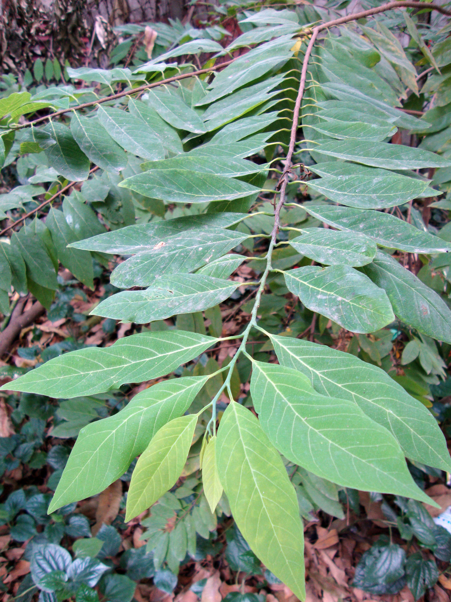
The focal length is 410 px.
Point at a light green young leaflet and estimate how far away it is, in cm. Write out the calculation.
Location: (328, 433)
Endpoints: (251, 380), (428, 502)
Span in pixels = sqrt((428 - 251)**2 + (502 - 380)**2) = 215 px
Actual span ~ 13.4 cm
Distance = focal length * actual span / span in pixels = 410 * 13.4 / 215 = 25.6 cm
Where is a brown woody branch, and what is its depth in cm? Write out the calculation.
Location: (127, 93)
Endpoints: (17, 127), (235, 60)
Span in pixels = sqrt((235 - 17)**2 + (127 - 60)**2) = 228 px
Actual span ~ 31.8 cm
Distance = focal length * actual span / span in pixels = 410 * 31.8 / 228 = 57.2 cm
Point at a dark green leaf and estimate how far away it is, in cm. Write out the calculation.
Location: (341, 297)
Endpoints: (284, 273), (394, 318)
Span in pixels = sqrt((394 - 284)**2 + (318 - 273)**2) = 119 px
Actual span ~ 9.2 cm
Distance = focal length * actual span / span in pixels = 410 * 9.2 / 119 = 31.7 cm
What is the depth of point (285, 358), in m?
0.32
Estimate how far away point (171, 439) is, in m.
0.29
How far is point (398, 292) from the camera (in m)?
0.37
